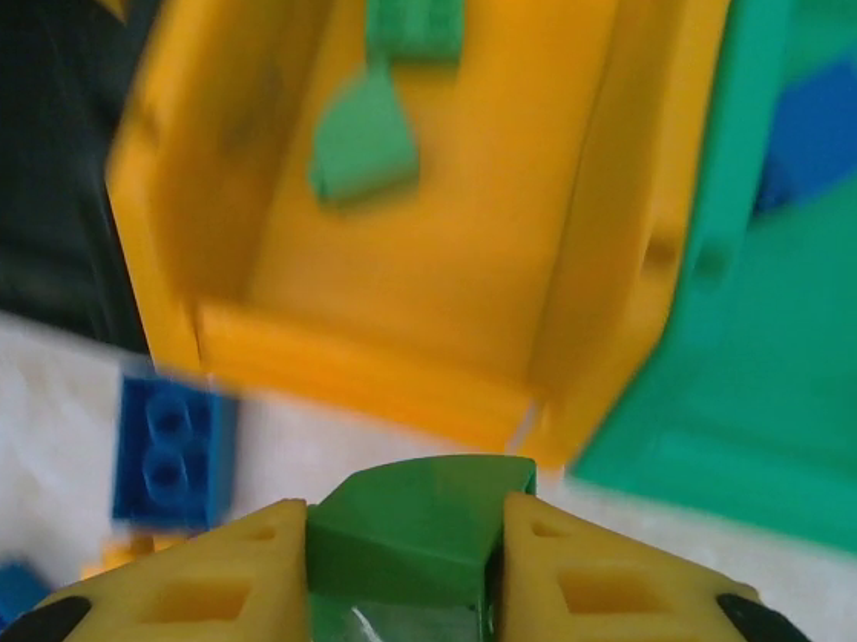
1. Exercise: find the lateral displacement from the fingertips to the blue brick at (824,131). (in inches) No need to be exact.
5 inches to the right
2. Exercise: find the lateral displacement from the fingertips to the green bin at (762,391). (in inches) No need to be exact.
5 inches to the right
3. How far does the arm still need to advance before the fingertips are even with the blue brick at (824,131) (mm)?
106 millimetres
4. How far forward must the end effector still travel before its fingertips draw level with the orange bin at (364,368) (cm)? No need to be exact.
7 centimetres
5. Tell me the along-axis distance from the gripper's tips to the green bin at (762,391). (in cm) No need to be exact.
9 centimetres
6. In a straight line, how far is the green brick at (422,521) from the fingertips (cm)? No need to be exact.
2 centimetres
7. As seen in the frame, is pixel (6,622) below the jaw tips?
yes
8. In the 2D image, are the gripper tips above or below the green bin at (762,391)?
below
